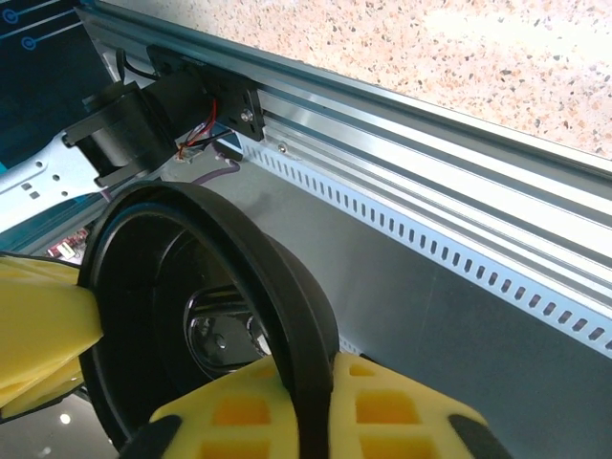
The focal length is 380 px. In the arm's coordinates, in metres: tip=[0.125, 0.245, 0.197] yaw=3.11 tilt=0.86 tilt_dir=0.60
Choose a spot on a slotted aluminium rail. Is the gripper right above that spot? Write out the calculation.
Slotted aluminium rail: pixel (430, 163)
Going straight down, the gripper lands at: (584, 68)
Gap right in the image ≈ -0.057 m
Gap up in the image ≈ -0.097 m
Image right, in the arm's axes = (cos(yaw), sin(yaw)) = (cos(3.11), sin(3.11)) = (-1.000, 0.032)
Image up, in the arm's axes = (-sin(yaw), cos(yaw)) = (-0.032, -1.000)
Move = gap right × image right + gap up × image up = -0.057 × (-1.000, 0.032) + (-0.097) × (-0.032, -1.000) = (0.060, 0.095) m
Goal = tip + move = (0.125, 0.245) + (0.060, 0.095) = (0.185, 0.340) m
Length of the move = √(0.060² + 0.095²) = 0.112 m
Lined up (within 0.02 m)? 0.112 ≥ 0.02, so no
